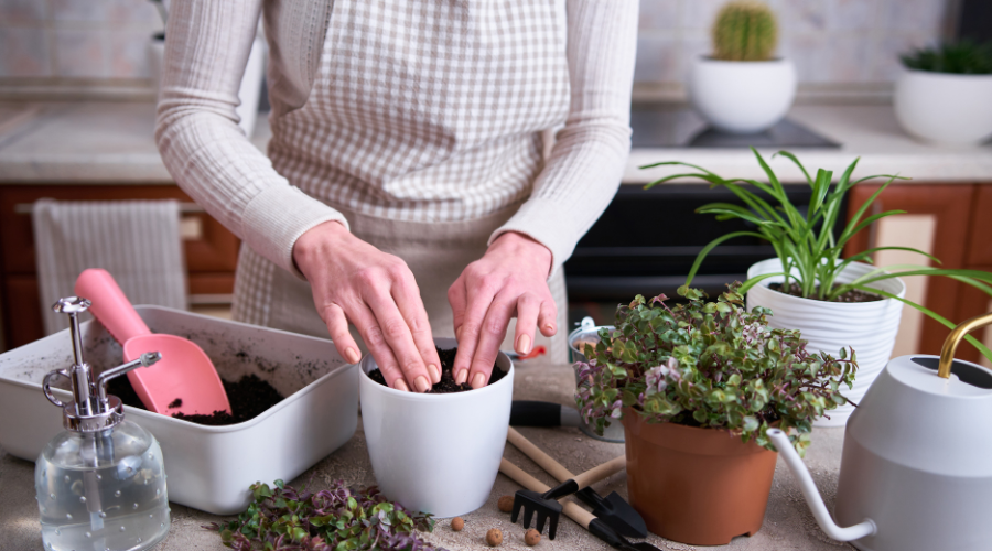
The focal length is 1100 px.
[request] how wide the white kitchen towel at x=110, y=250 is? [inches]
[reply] 9.1 inches
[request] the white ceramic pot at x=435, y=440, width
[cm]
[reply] 14.0 centimetres
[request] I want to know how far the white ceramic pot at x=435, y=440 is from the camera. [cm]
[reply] 85.7 centimetres
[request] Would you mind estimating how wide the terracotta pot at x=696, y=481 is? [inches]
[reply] 4.6 inches
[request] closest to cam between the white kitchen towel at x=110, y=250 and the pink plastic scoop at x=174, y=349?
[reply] the pink plastic scoop
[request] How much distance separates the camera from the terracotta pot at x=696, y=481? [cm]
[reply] 84.0 centimetres
